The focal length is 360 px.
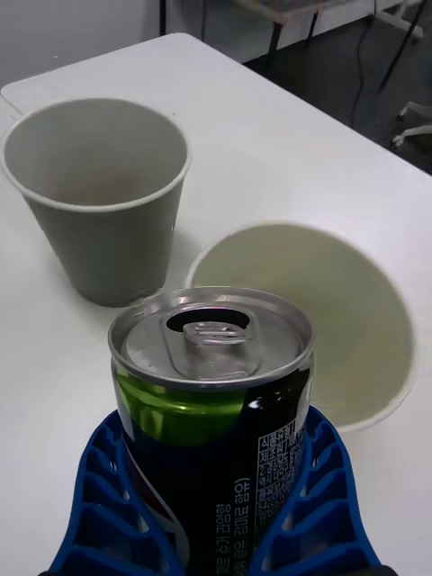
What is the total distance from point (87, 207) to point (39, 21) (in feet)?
5.767

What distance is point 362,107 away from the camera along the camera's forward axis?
110.55 inches

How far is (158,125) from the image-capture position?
46.1 cm

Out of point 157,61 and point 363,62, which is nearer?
point 157,61

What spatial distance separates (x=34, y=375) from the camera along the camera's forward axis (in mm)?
462

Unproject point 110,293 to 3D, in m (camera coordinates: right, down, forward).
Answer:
(-0.145, 0.004, 0.504)

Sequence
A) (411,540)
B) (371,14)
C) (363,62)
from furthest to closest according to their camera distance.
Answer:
(371,14) → (363,62) → (411,540)

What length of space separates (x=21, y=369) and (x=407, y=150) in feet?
9.708

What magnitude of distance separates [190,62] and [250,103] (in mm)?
249

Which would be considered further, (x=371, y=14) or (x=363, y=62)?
(x=371, y=14)

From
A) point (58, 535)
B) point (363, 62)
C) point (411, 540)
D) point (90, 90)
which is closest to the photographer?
point (58, 535)

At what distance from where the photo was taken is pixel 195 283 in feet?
1.059

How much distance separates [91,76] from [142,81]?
129mm

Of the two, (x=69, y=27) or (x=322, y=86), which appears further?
(x=322, y=86)

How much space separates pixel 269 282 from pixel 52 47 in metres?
1.862

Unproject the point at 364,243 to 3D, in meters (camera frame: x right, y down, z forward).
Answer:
(0.297, -0.092, 0.686)

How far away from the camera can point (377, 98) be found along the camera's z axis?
2.950 metres

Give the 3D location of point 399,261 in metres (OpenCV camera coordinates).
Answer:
(0.356, -0.056, 0.671)

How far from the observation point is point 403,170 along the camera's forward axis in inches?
33.51

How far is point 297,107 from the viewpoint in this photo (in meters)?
0.954

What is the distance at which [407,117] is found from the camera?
2.838 m

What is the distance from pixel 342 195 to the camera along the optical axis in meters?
0.761

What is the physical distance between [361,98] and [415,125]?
0.486m
